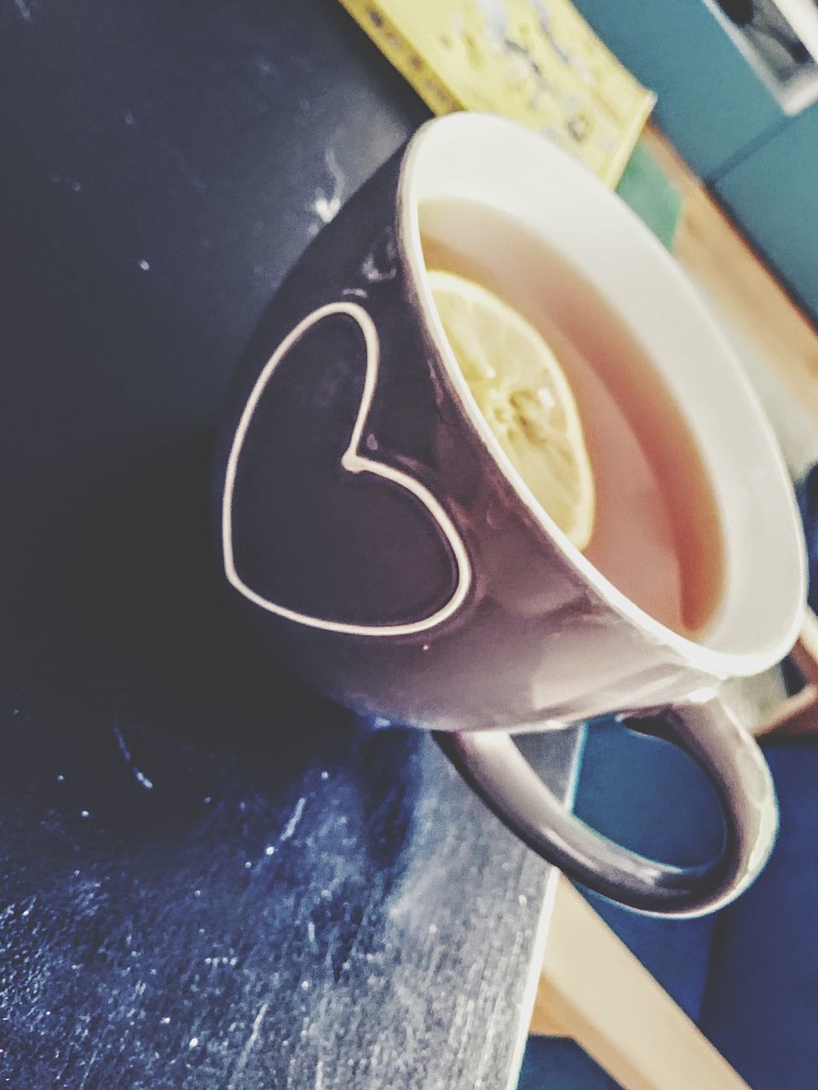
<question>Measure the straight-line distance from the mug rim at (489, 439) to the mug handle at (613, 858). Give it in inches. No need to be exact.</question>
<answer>The mug handle at (613, 858) lies at a distance from the mug rim at (489, 439) of about 4 inches.</answer>
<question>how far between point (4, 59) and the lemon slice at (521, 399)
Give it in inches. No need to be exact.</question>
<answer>As the crow flies, point (4, 59) to the lemon slice at (521, 399) is 5 inches.</answer>
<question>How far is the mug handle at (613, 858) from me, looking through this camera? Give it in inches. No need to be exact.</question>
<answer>Relative to the camera, the mug handle at (613, 858) sits at a depth of 9 inches.</answer>
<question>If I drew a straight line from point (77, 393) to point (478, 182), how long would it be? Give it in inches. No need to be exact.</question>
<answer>The straight-line distance between point (77, 393) and point (478, 182) is 3 inches.</answer>
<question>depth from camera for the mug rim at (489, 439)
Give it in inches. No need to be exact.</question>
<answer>As far as I can tell, the mug rim at (489, 439) is 7 inches from the camera.</answer>
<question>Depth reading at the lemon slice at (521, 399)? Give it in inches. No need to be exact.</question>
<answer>The distance between the lens and the lemon slice at (521, 399) is 10 inches.</answer>
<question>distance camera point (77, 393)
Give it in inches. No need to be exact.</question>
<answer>The camera sees point (77, 393) at a depth of 9 inches.</answer>
